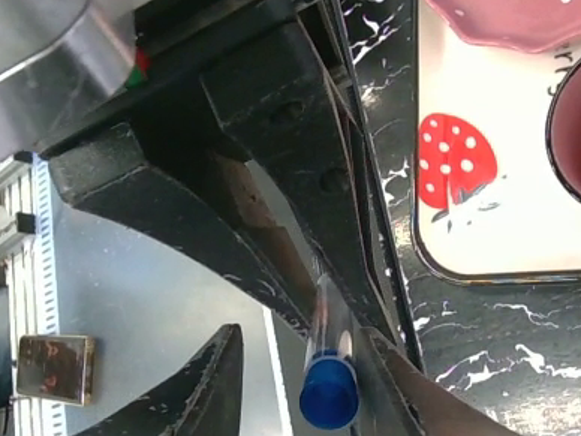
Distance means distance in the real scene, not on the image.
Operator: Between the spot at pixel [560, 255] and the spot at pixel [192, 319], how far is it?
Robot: 34.8cm
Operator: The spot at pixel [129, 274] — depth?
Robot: 64.8cm
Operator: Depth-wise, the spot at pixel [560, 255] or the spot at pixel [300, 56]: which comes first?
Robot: the spot at pixel [300, 56]
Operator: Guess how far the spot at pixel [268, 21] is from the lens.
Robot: 11.4cm
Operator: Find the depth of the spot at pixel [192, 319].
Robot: 57.2cm
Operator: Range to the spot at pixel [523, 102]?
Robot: 39.8cm
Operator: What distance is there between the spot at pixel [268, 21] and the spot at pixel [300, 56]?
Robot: 0.9cm
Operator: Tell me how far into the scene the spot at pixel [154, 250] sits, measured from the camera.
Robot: 62.5cm
